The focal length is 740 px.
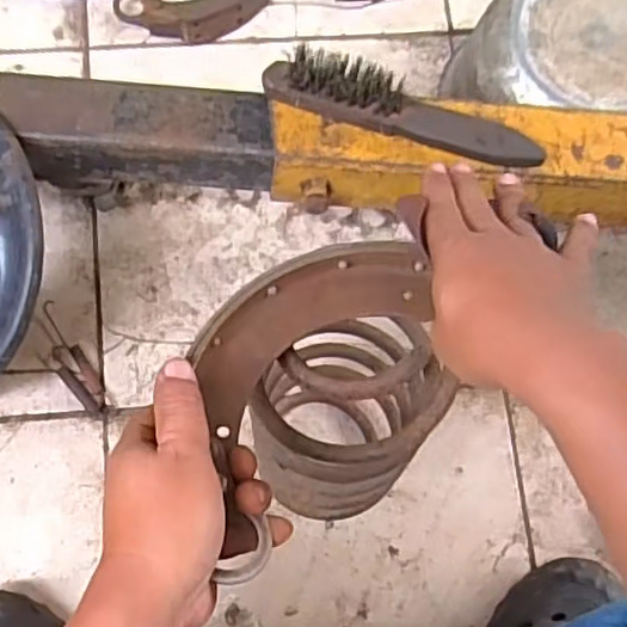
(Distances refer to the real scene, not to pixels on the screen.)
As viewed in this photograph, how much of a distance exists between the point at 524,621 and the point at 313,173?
1.419ft

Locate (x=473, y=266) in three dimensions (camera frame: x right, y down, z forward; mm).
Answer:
(77, -21, 373)

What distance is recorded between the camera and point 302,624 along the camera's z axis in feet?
2.17

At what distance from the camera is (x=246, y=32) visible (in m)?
0.85

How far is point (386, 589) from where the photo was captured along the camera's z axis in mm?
681

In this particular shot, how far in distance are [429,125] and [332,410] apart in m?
0.28

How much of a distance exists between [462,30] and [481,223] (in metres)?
0.54

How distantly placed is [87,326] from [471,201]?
0.43 m

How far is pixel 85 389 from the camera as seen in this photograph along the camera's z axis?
27.89 inches

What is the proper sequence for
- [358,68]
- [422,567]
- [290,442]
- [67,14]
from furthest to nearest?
1. [67,14]
2. [422,567]
3. [358,68]
4. [290,442]

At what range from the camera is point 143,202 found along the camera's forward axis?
774mm

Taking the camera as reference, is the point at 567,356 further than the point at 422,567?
No

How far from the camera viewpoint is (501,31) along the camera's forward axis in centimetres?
74.3

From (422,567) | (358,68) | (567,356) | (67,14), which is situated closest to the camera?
(567,356)

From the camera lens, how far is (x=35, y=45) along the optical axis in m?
0.82

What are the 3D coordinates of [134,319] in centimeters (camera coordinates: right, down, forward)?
(-18.1, 0.8, 73.9)

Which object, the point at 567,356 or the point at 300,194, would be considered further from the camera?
the point at 300,194

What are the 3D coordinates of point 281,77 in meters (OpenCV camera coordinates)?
(-0.028, -0.185, 0.621)

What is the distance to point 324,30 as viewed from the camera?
2.832 feet

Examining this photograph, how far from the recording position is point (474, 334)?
355 mm

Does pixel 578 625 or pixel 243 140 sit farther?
pixel 243 140

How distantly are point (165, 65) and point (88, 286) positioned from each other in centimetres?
26.2

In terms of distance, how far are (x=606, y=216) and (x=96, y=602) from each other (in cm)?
57.0
